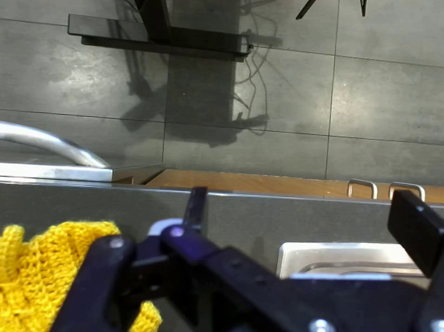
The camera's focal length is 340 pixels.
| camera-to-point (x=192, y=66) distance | 1.23 m |
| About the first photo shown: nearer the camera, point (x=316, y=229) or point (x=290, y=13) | point (x=316, y=229) |
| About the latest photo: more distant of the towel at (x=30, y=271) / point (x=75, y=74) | point (x=75, y=74) |
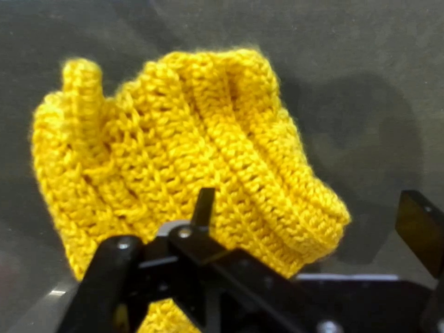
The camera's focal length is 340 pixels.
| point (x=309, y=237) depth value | 0.18 m |
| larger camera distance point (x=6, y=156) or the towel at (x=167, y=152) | point (x=6, y=156) |
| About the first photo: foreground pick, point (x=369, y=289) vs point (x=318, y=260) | point (x=369, y=289) |
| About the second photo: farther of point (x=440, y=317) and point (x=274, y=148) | point (x=274, y=148) |
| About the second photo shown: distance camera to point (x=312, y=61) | 0.19 m |
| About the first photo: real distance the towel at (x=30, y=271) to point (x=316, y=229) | 0.28 m |
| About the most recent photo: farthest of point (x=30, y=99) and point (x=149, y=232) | point (x=30, y=99) |
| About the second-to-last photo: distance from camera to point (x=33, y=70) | 1.20 m |
